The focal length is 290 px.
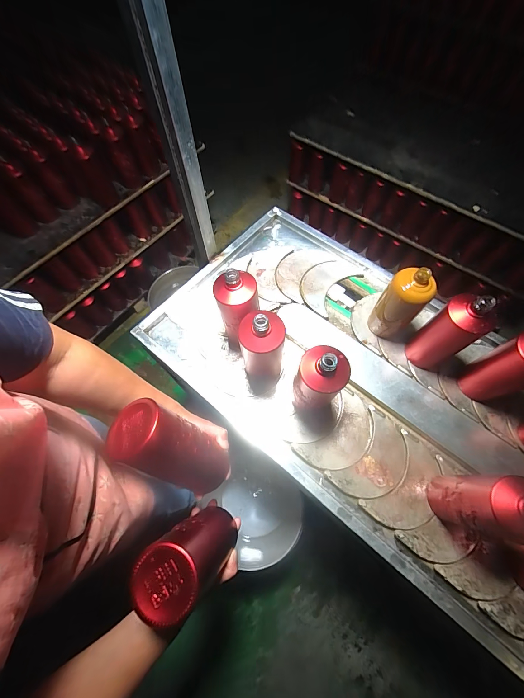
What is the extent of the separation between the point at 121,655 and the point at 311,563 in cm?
87.5

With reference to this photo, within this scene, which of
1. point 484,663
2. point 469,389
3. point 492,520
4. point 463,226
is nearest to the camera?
point 492,520

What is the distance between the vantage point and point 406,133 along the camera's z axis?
1.227m

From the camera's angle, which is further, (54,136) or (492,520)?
(54,136)

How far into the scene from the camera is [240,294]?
0.517m

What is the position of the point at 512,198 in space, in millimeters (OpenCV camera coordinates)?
(934, -562, 1074)

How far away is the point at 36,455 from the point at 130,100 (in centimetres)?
120.4

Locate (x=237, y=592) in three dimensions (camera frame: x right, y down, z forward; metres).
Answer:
(-0.074, 0.733, 0.865)

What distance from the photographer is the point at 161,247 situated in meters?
1.441

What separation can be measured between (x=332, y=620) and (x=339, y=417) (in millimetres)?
866

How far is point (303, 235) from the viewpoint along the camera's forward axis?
80.5 cm

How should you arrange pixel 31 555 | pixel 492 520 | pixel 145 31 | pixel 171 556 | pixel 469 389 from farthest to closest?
pixel 469 389
pixel 492 520
pixel 145 31
pixel 171 556
pixel 31 555

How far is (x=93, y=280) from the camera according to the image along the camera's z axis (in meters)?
1.171

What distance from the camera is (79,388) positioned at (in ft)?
1.239

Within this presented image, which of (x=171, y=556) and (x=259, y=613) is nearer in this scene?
(x=171, y=556)

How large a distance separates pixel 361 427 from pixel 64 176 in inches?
49.57

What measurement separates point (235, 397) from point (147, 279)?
38.67 inches

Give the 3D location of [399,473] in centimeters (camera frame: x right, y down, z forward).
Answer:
(26.6, 24.0, 55.4)

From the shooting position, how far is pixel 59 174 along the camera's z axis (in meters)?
0.970

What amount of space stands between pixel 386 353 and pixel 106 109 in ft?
3.910

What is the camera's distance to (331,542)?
1.015m

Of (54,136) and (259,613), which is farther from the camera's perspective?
(259,613)

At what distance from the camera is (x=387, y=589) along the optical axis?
3.161 feet
